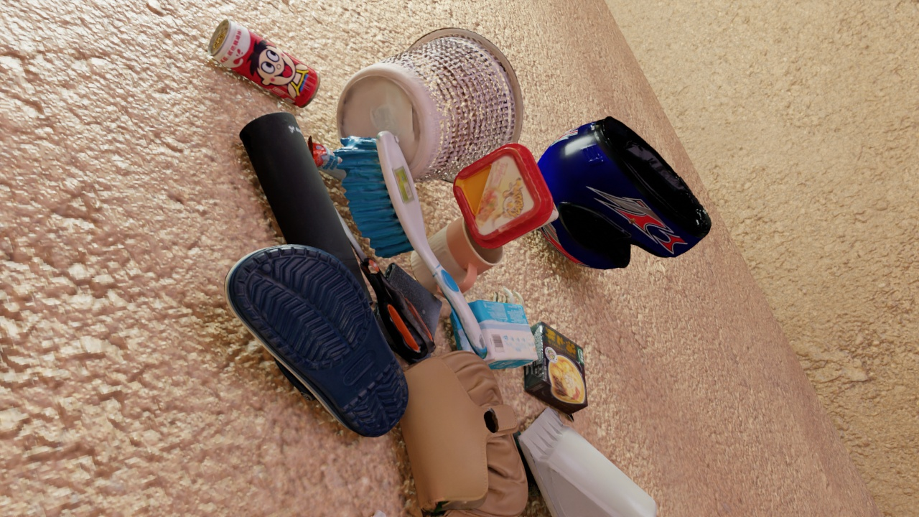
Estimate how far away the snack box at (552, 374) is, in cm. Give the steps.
Edges: (539, 322), (572, 416)
Physical size parallel to the image plane: about 15.8 cm
Size in the image = sqrt((572 - 539)^2 + (416 - 322)^2) = 100 px
Focal length: about 660 px
Depth = focal length * physical size / size in the image = 660 * 15.8 / 100 = 104.3 cm
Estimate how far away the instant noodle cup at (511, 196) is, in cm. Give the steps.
Edges: (462, 215), (543, 176)
Physical size parallel to the image plane: about 12.0 cm
Size in the image = sqrt((543 - 462)^2 + (215 - 176)^2) = 90 px
Depth = focal length * physical size / size in the image = 660 * 12.0 / 90 = 88.0 cm
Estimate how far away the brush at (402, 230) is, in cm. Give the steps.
Edges: (382, 131), (482, 358)
Physical size parallel to the image plane: about 31.1 cm
Size in the image = sqrt((482 - 382)^2 + (358 - 131)^2) = 248 px
Depth = focal length * physical size / size in the image = 660 * 31.1 / 248 = 82.8 cm
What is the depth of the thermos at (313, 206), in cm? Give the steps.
Edges: (284, 112), (368, 300)
Physical size parallel to the image plane: about 24.0 cm
Size in the image = sqrt((368 - 284)^2 + (300 - 112)^2) = 206 px
Depth = focal length * physical size / size in the image = 660 * 24.0 / 206 = 76.9 cm
